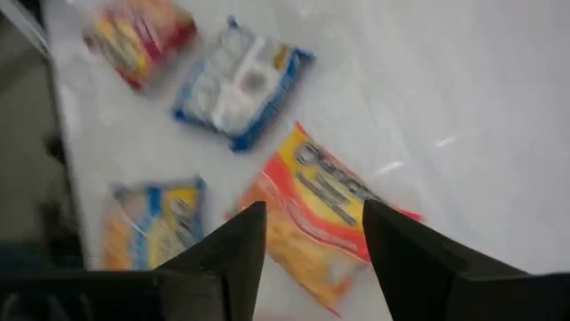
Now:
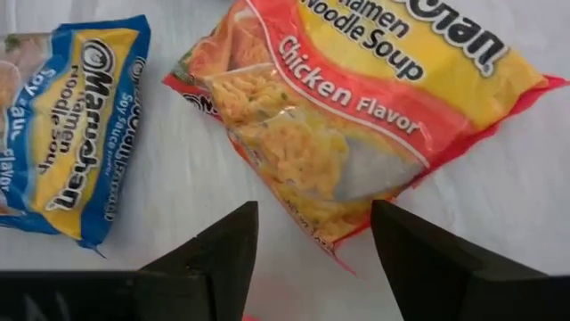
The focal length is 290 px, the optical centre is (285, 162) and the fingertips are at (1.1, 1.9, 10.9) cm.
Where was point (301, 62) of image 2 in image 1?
[300, 215]
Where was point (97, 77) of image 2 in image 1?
[181, 219]
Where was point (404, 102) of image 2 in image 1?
[350, 237]
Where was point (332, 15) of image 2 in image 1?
[312, 188]
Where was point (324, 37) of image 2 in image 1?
[310, 200]
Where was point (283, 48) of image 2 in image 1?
[290, 206]
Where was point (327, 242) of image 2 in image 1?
[326, 305]
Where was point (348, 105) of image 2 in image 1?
[325, 239]
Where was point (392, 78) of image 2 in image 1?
[343, 225]
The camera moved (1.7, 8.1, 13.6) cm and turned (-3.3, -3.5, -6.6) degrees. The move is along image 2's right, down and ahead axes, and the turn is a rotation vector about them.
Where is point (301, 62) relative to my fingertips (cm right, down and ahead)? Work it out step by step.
In image 1: (300, 215)
Lens distortion: small
Without the rotation = (300, 215) rotated by (3.3, 3.5, 6.6) degrees = (312, 201)
Shift in y = 201 - 62 = 139 px
Pixels from centre = 201 - 162 = 39 px
Depth = (focal length * move down - pixels from centre * move ahead) / shift = (290 * 8.1 - 39 * 13.6) / 139 = (2349 - 530.4) / 139 = 1818.6 / 139 = 13.1 cm
Right of the camera = (x - centre x) * depth / focal length = (301 - 285) * 13.1 / 290 = 0.7 cm
Down from the camera = (y - centre y) * depth / focal length = (62 - 162) * 13.1 / 290 = -4.5 cm
From the fingertips = (right, down, depth) - fingertips = (0.7, -4.5, 13.1) - (1.1, 1.9, 10.9) = (-0.4, -6.4, 2.2) cm
Is that point where the fingertips would close? no
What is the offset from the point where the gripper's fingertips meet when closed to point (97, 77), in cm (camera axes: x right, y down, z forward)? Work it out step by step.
In image 1: (181, 219)
Lens distortion: small
Without the rotation = (181, 219) rotated by (3.3, 3.5, 6.6) degrees = (197, 190)
Shift in y = 190 - 77 = 113 px
Pixels from centre = 190 - 162 = 28 px
Depth = (focal length * move down - pixels from centre * move ahead) / shift = (290 * 8.1 - 28 * 13.6) / 113 = (2349 - 380.8) / 113 = 1968.2 / 113 = 17.4 cm
Right of the camera ≈ -11.5 cm
Down from the camera ≈ -5.2 cm
From the fingertips = (right, down, depth) - fingertips = (-11.5, -5.2, 17.4) - (1.1, 1.9, 10.9) = (-12.6, -7.1, 6.5) cm
Is that point where the fingertips would close? no
